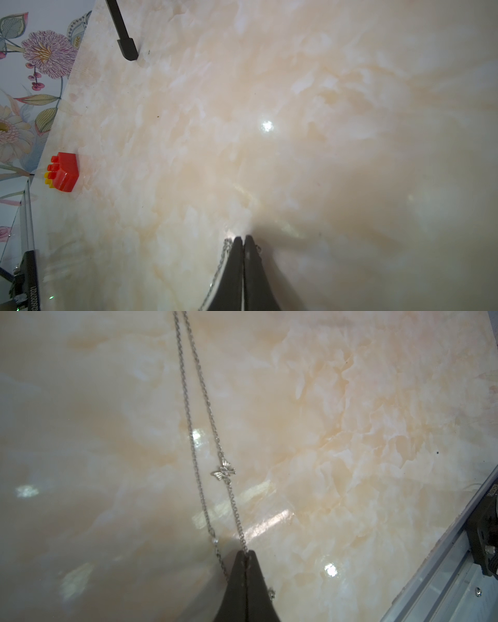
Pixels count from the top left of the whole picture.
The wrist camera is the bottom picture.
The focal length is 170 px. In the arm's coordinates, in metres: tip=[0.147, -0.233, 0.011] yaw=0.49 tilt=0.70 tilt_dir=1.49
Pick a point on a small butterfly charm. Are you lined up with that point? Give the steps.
Small butterfly charm: at (224, 472)
Spot straight below the gripper: (243, 557)
Error right in the image ≈ -0.012 m
Error up in the image ≈ 0.046 m
Image right, in the arm's axes = (cos(yaw), sin(yaw)) = (cos(0.49), sin(0.49)) = (0.882, 0.471)
Image up, in the arm's axes = (-sin(yaw), cos(yaw)) = (-0.471, 0.882)
Move = error right × image right + error up × image up = -0.012 × (0.882, 0.471) + 0.046 × (-0.471, 0.882) = (-0.032, 0.035) m
Target = tip + move = (0.147, -0.233) + (-0.032, 0.035) = (0.115, -0.198) m
Length of the move = √((-0.032)² + 0.035²) = 0.047 m
Lined up (within 0.02 m)? 0.047 ≥ 0.02, so no
